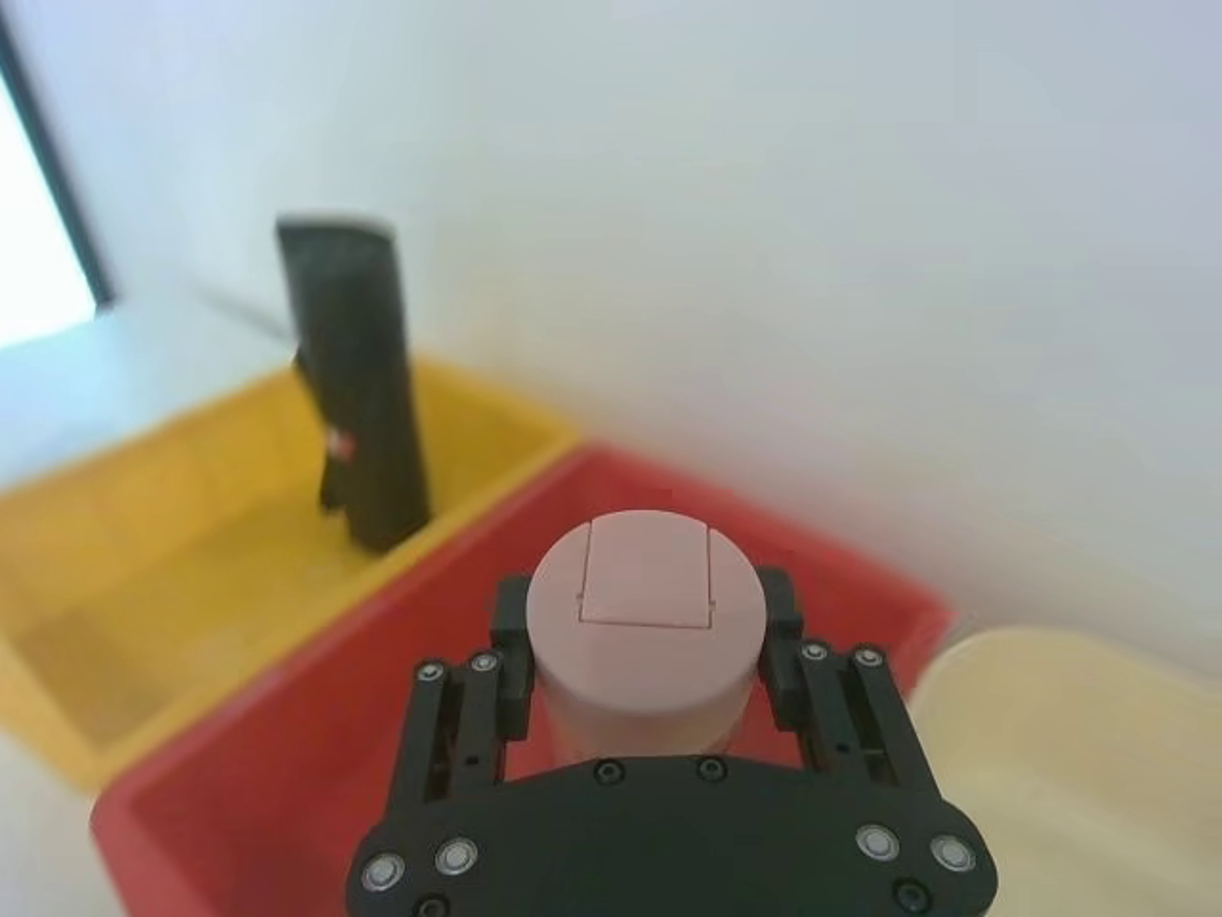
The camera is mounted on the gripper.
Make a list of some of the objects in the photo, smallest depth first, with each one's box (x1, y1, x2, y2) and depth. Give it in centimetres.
- red bin: [92, 447, 953, 917]; 26.1 cm
- cream plastic bin: [913, 629, 1222, 917]; 27.7 cm
- yellow bin: [0, 359, 579, 789]; 37.5 cm

